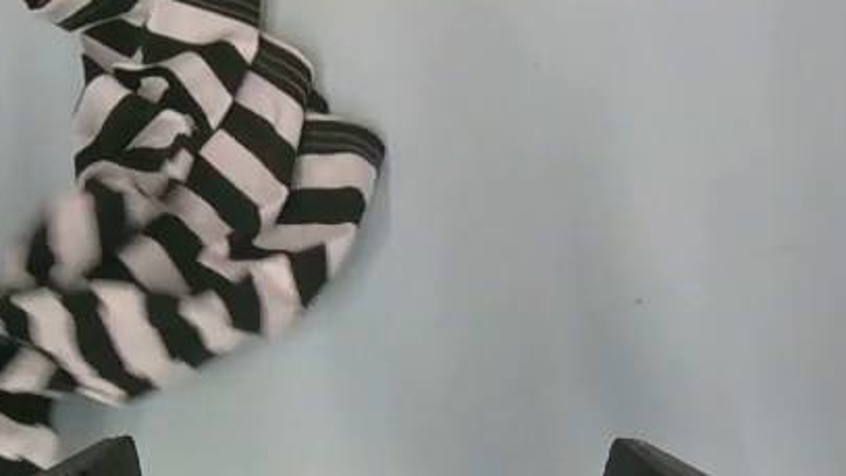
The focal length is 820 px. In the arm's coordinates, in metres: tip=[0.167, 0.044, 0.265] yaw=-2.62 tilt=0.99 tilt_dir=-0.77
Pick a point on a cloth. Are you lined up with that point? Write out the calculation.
Cloth: at (208, 219)
Where the gripper would land if lowered vertically: (596, 407)
Gap right in the image ~ -0.188 m
Gap up in the image ~ 0.099 m
Image right, in the arm's axes = (cos(yaw), sin(yaw)) = (cos(-2.62), sin(-2.62)) = (-0.867, -0.498)
Image up, in the arm's axes = (-sin(yaw), cos(yaw)) = (0.498, -0.867)
Move = gap right * image right + gap up * image up = -0.188 * (-0.867, -0.498) + 0.099 * (0.498, -0.867) = (0.212, 0.008) m
Target = tip + move = (0.167, 0.044) + (0.212, 0.008) = (0.379, 0.052) m
Distance to move = sqrt(0.212**2 + 0.008**2) = 0.212 m
Lined up (within 0.02 m)? 0.212 >= 0.02, so no
